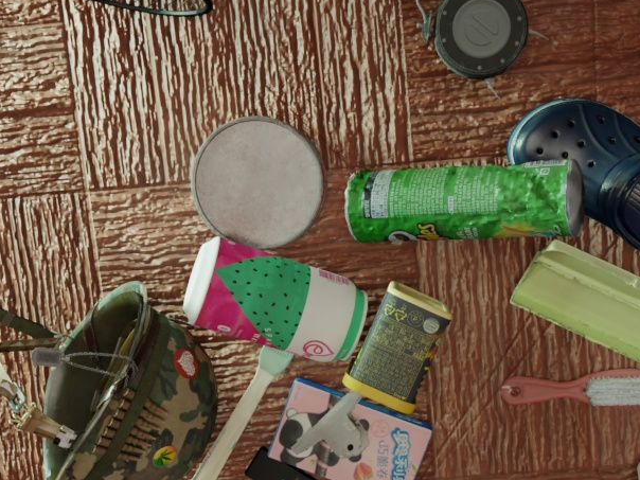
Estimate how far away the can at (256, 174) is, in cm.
96.9
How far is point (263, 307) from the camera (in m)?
0.908
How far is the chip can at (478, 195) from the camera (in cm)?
91.8
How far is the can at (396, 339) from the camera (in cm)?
95.0
